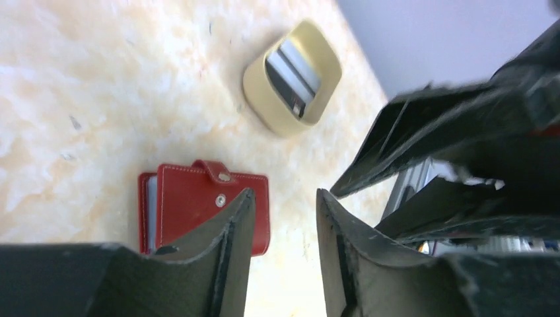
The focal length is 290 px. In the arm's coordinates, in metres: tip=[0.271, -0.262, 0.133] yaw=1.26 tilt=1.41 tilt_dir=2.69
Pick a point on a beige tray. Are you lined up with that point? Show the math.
Beige tray: at (264, 109)
Spot straight below the gripper: (186, 235)
Error right in the picture ≈ 0.058 m
Error up in the picture ≈ 0.145 m
Picture right, in the arm's axes = (cos(yaw), sin(yaw)) = (cos(1.26), sin(1.26)) = (0.306, 0.952)
Picture up, in the arm's axes = (-sin(yaw), cos(yaw)) = (-0.952, 0.306)
Move = error right × picture right + error up × picture up = 0.058 × (0.306, 0.952) + 0.145 × (-0.952, 0.306) = (-0.120, 0.100) m
Goal = tip + move = (0.271, -0.262) + (-0.120, 0.100) = (0.151, -0.162) m
Distance to move = √((-0.120)² + 0.100²) = 0.156 m
Lined up (within 0.02 m)? 0.156 ≥ 0.02, so no
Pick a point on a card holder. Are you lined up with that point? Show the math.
Card holder: at (198, 204)
Spot straight below the gripper: (186, 235)
Error right in the picture ≈ -0.006 m (as if seen from straight overhead; perspective puts the point's pixel right of the landing spot)
Error up in the picture ≈ 0.018 m
Picture right, in the arm's axes = (cos(yaw), sin(yaw)) = (cos(1.26), sin(1.26)) = (0.306, 0.952)
Picture up, in the arm's axes = (-sin(yaw), cos(yaw)) = (-0.952, 0.306)
Move = error right × picture right + error up × picture up = -0.006 × (0.306, 0.952) + 0.018 × (-0.952, 0.306) = (-0.019, 0.000) m
Goal = tip + move = (0.271, -0.262) + (-0.019, 0.000) = (0.252, -0.262) m
Distance to move = √((-0.019)² + 0.000²) = 0.019 m
Lined up (within 0.02 m)? 0.019 < 0.02, so yes
